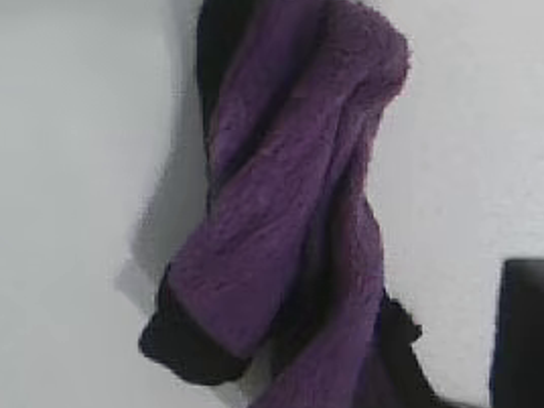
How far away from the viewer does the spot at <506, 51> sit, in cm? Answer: ~23.9 cm
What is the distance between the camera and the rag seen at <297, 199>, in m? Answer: ~0.220 m
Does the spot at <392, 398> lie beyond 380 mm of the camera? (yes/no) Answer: no
